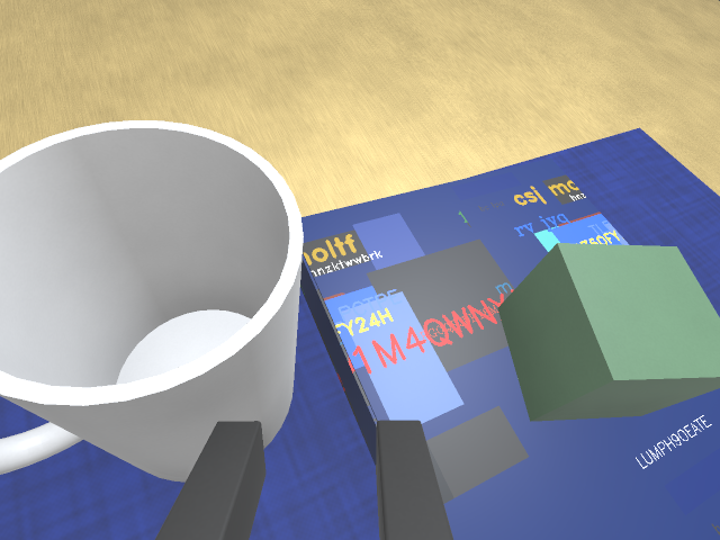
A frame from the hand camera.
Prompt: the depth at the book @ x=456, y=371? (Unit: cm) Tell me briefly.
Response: Somewhere near 16.3 centimetres.

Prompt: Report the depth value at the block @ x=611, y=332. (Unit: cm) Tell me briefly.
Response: Looks like 12.6 centimetres.

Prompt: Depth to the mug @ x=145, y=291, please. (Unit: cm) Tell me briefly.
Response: Roughly 15.6 centimetres.

